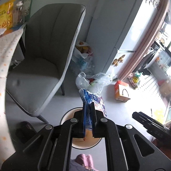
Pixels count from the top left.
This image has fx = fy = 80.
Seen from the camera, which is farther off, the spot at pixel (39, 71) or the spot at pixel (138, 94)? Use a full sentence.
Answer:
In this photo, of the spot at pixel (39, 71) and the spot at pixel (138, 94), the more distant one is the spot at pixel (138, 94).
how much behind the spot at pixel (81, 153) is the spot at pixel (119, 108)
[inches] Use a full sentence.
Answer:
The extra depth of the spot at pixel (119, 108) over the spot at pixel (81, 153) is 15.4 in.
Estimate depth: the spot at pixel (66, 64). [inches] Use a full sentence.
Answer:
The photo places the spot at pixel (66, 64) at a depth of 18.0 in.
